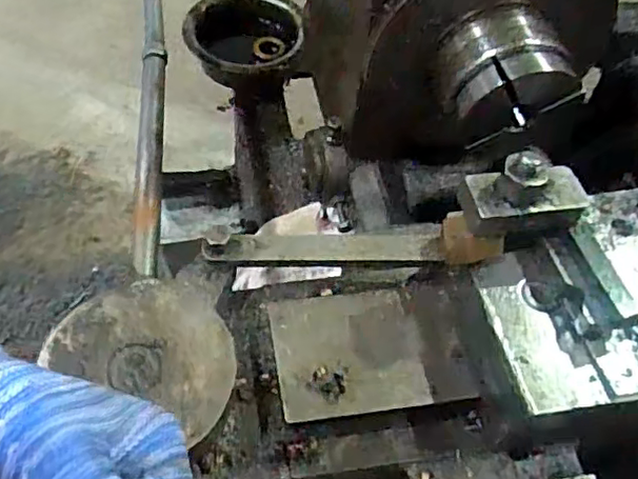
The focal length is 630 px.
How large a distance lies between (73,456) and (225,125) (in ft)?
1.781

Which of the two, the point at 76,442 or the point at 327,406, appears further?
the point at 327,406

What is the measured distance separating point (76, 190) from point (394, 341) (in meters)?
1.299

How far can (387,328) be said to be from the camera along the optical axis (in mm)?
353

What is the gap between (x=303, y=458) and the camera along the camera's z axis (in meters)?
0.322

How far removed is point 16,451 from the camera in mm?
192

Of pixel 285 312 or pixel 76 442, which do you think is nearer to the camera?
pixel 76 442

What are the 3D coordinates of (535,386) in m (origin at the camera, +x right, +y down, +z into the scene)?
(0.097, 0.066, 0.300)

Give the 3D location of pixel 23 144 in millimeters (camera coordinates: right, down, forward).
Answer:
(-805, -257, 1646)

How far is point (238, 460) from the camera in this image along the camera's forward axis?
1.056 feet

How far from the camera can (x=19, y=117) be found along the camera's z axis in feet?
5.682

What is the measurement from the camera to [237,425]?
33.1cm

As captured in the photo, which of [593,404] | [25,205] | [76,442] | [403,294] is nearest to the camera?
[76,442]

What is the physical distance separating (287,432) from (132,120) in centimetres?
151.0

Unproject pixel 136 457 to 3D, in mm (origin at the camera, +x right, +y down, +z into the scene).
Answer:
(-63, 75, 218)

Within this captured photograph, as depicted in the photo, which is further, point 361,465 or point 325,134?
point 325,134

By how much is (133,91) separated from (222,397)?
1.594 m

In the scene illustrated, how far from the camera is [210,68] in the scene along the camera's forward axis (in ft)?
2.158

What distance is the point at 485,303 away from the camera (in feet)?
1.058

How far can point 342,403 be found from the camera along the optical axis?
1.069 ft

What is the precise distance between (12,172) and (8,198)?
0.275 feet

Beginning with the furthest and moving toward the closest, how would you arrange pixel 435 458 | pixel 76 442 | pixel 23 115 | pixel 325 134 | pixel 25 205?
1. pixel 23 115
2. pixel 25 205
3. pixel 325 134
4. pixel 435 458
5. pixel 76 442

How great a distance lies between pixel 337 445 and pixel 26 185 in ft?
4.438
